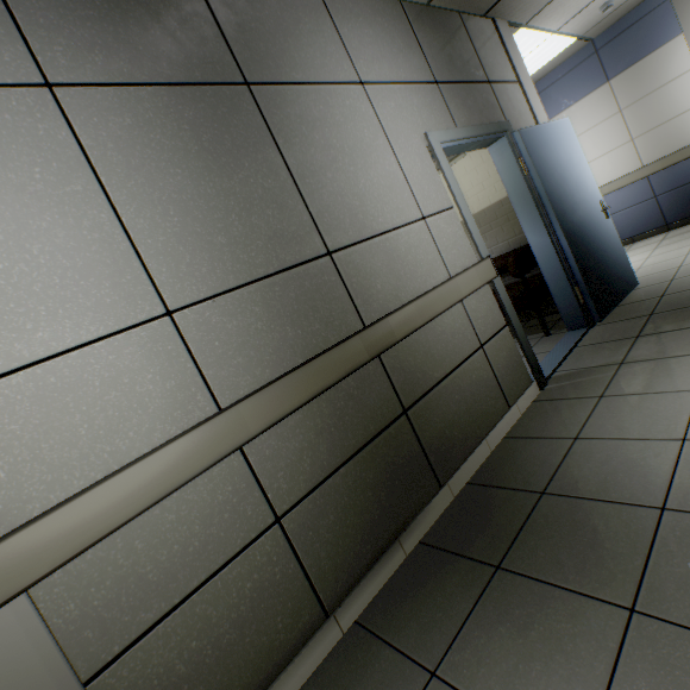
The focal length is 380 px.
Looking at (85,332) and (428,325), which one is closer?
(85,332)

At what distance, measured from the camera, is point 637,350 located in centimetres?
293

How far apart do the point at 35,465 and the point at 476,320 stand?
2.55 m

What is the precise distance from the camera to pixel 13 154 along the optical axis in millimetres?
1370

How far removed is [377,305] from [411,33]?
2423 mm

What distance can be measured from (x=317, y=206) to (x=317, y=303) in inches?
22.8

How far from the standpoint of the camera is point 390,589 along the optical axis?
1.86 metres

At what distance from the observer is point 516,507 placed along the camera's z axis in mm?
1972

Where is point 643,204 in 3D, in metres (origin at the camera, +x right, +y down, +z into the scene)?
(5.00, -2.38, 6.31)

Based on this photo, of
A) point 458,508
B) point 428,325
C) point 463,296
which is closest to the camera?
point 458,508

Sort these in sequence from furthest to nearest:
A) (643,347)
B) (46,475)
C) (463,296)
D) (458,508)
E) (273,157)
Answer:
1. (643,347)
2. (463,296)
3. (458,508)
4. (273,157)
5. (46,475)

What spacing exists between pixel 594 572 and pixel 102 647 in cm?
175

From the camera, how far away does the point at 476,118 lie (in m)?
3.33

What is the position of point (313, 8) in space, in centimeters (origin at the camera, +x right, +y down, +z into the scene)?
(-20, -219, 241)

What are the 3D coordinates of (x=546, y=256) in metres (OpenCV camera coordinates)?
(2.01, -0.89, 3.77)

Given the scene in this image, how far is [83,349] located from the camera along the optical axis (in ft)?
4.57

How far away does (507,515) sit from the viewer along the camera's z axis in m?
1.95

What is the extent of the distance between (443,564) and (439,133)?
2895mm

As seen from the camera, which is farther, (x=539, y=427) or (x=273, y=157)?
(x=539, y=427)

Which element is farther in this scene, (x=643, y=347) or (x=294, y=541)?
(x=643, y=347)

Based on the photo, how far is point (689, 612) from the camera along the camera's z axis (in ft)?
3.96

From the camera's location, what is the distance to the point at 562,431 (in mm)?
2402

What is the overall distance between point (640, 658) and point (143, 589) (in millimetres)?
1601
